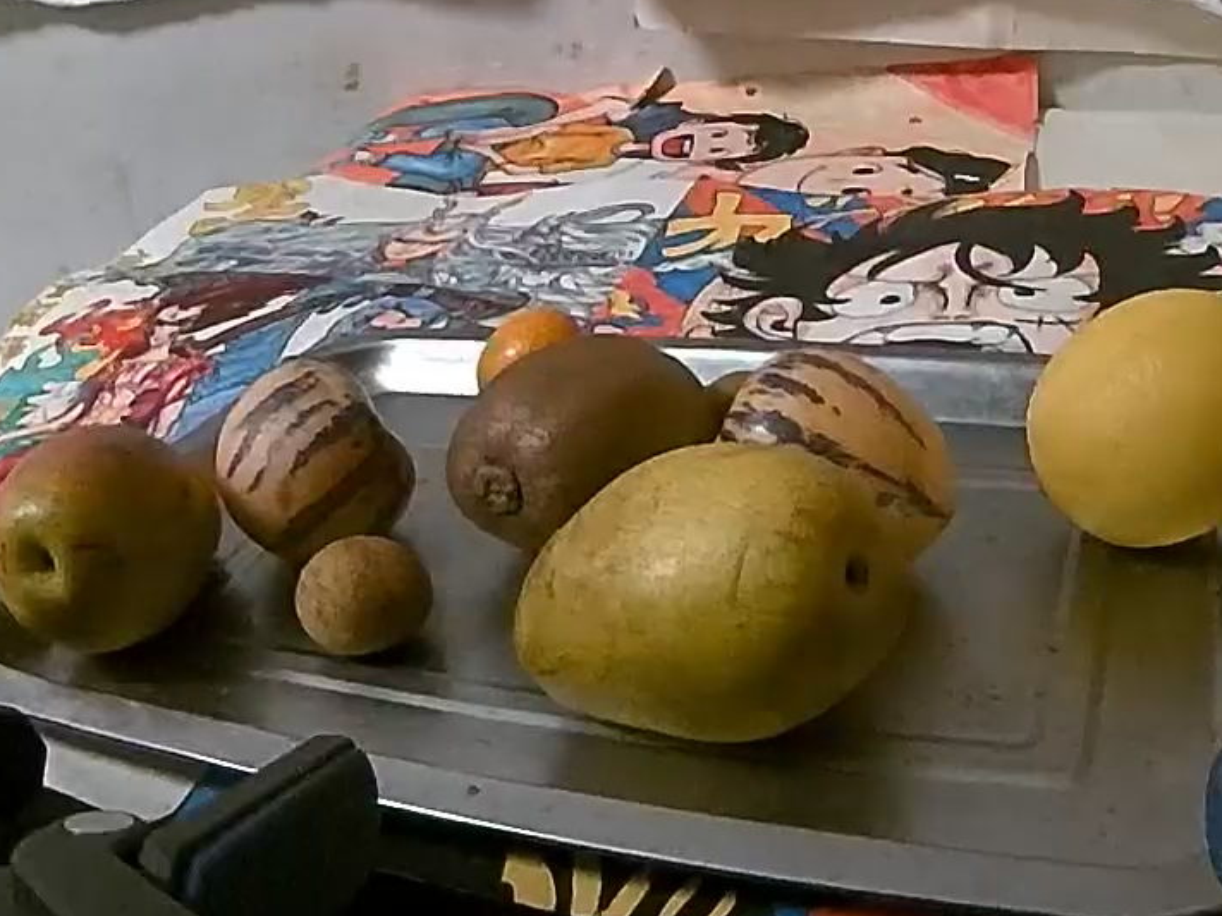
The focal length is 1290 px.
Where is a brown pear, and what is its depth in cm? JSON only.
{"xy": [105, 535], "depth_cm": 25.1}
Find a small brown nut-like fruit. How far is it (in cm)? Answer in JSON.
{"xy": [363, 595], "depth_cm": 26.3}
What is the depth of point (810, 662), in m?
0.216
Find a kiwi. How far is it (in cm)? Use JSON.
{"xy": [571, 440], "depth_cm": 28.0}
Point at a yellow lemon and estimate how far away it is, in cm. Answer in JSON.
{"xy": [1159, 415], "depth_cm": 26.4}
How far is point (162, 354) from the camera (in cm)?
43.3
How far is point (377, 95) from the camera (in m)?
0.740
